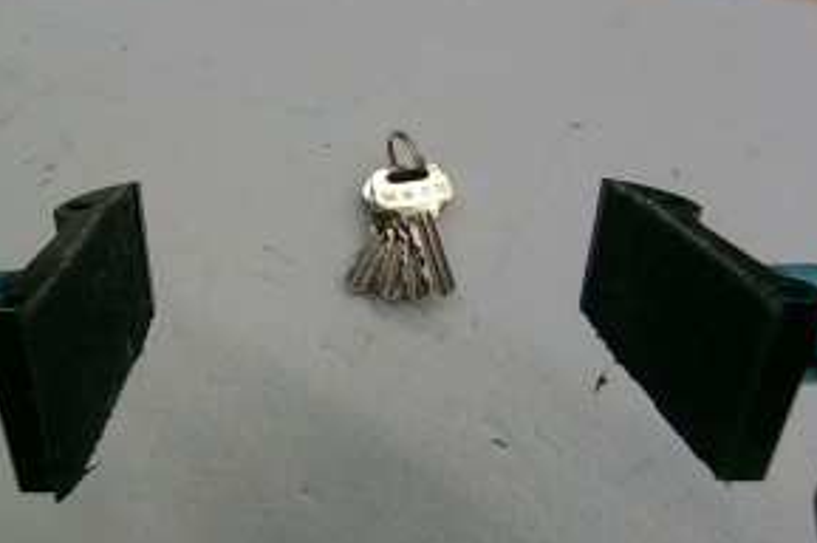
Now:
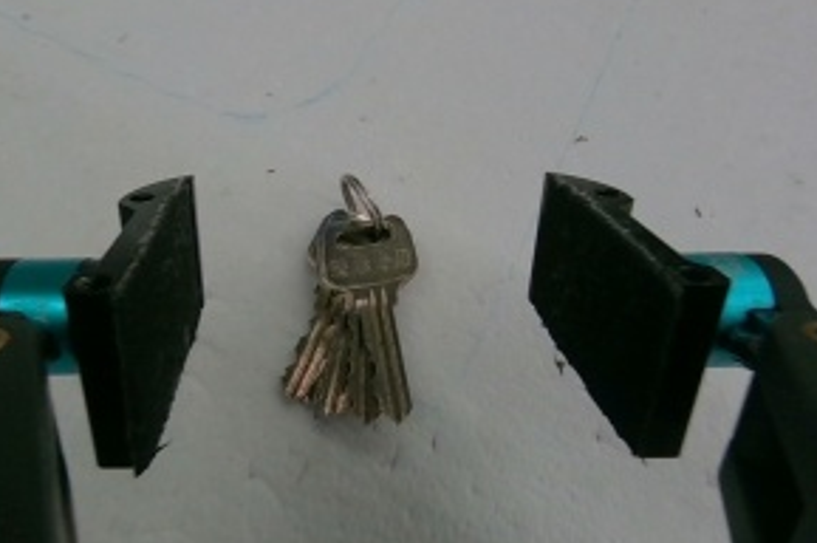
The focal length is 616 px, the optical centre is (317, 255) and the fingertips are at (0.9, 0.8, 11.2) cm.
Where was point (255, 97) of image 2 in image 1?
[312, 99]
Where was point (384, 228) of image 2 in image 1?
[425, 171]
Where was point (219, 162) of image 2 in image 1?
[285, 140]
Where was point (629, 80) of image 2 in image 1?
[613, 88]
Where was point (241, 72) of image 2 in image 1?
[299, 84]
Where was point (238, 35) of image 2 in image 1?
[296, 60]
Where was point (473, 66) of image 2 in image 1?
[488, 80]
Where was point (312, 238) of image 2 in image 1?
[364, 188]
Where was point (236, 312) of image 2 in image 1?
[304, 237]
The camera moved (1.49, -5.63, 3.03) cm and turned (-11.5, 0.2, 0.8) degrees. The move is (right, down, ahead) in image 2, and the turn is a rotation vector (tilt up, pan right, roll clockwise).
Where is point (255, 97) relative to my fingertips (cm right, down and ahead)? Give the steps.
Same point in image 1: (312, 99)
Lens distortion: small
With the camera's turn undone = (312, 99) rotated by (11.5, -0.2, -0.8) degrees = (306, -42)
Shift in y = -42 − 97 = -139 px
Pixels from centre = -42 − 255 = -297 px
Depth = (focal length × move down − pixels from centre × move ahead) / shift = (616 × (-5.63) − (-297) × 3.03) / (-139) = (-3468.08 − (-899.91)) / (-139) = -2568.17 / (-139) = 18.5 cm
Right of the camera = (x − centre x) × depth / focal length = (255 − 317) × 18.5 / 616 = -1.9 cm
Down from the camera = (y − centre y) × depth / focal length = (97 − 255) × 18.5 / 616 = -4.7 cm
From the fingertips = (right, down, depth) − fingertips = (-1.9, -4.7, 18.5) − (0.9, 0.8, 11.2) = (-2.8, -5.5, 7.3) cm
Would closing now pinch that exact spot? no
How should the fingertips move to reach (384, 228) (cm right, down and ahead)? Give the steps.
Same point in image 1: (425, 171)
Lens distortion: small
With the camera's turn undone = (425, 171) rotated by (11.5, -0.2, -0.8) degrees = (426, 38)
Shift in y = 38 − 228 = -190 px
Pixels from centre = 38 − 255 = -217 px
Depth = (focal length × move down − pixels from centre × move ahead) / shift = (616 × (-5.63) − (-217) × 3.03) / (-190) = (-3468.08 − (-657.51)) / (-190) = -2810.57 / (-190) = 14.8 cm
Right of the camera = (x − centre x) × depth / focal length = (384 − 317) × 14.8 / 616 = 1.6 cm
Down from the camera = (y − centre y) × depth / focal length = (228 − 255) × 14.8 / 616 = -0.6 cm
From the fingertips = (right, down, depth) − fingertips = (1.6, -0.6, 14.8) − (0.9, 0.8, 11.2) = (0.7, -1.4, 3.6) cm
Would closing now pinch that exact spot? no
